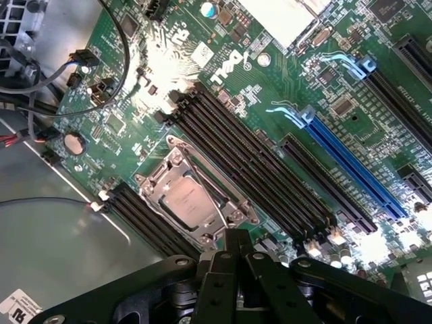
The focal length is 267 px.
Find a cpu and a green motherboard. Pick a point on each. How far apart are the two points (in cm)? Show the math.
Cpu: at (187, 202), depth ≈ 22.9 cm
Green motherboard: at (135, 135), depth ≈ 22.7 cm
Gap across the image ≈ 7.3 cm
Depth gap = 22.9 - 22.7 = 0.2 cm
Straight-line distance = sqrt(gap across the image^2 + depth gap^2) = sqrt(7.3^2 + 0.2^2) = 7.3 cm
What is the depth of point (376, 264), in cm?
20.5
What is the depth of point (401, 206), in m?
0.18
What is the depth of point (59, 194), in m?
0.26
